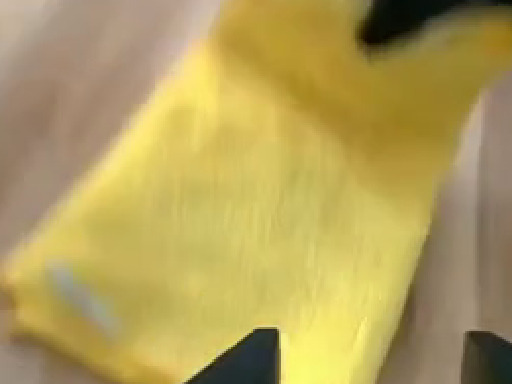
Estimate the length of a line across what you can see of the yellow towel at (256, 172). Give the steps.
Real span ≈ 15.5 cm
Opposite edges: (137, 119), (421, 247)
Apparent span = √((421 - 137)² + (247 - 119)²) = 312 px
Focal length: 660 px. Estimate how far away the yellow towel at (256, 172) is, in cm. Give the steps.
Depth = focal length · real span / apparent span = 660 · 15.5 / 312 = 32.8 cm
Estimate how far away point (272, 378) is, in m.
0.089
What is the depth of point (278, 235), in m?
0.312
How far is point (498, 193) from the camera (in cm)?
39.7
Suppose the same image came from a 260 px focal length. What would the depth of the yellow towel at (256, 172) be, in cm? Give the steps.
Depth = focal length · real span / apparent span = 260 · 15.5 / 312 = 12.9 cm
